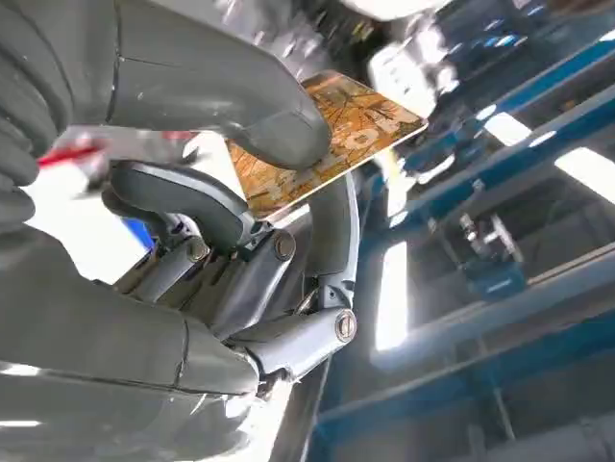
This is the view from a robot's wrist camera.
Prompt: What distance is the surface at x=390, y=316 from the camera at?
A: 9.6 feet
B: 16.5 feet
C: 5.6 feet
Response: A

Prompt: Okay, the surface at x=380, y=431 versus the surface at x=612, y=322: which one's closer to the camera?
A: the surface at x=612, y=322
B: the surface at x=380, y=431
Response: A

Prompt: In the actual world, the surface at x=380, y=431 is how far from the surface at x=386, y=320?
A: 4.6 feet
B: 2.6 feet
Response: B

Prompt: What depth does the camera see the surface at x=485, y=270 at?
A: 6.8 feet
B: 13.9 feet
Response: A

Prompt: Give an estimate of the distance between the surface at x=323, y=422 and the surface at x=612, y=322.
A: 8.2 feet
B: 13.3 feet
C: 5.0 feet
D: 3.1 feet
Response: C

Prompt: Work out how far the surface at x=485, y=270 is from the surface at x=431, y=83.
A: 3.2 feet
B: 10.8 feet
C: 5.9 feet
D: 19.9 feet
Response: A

